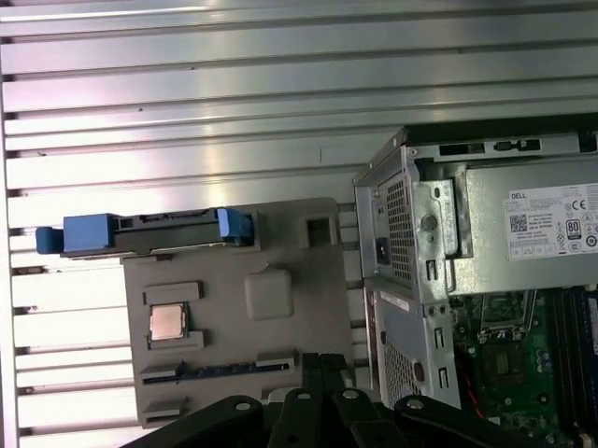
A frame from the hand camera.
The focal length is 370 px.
Tell me how far into the scene the disk at pixel (154, 234) sits, measured from the camera. In cm, please. Digits only.

22.2

Looking at this photo, what's the depth of the processor chip at pixel (169, 322), in cm? Digits only.

35.6

What's the depth to the spot at (82, 283), in cm? Digits only.

37.4

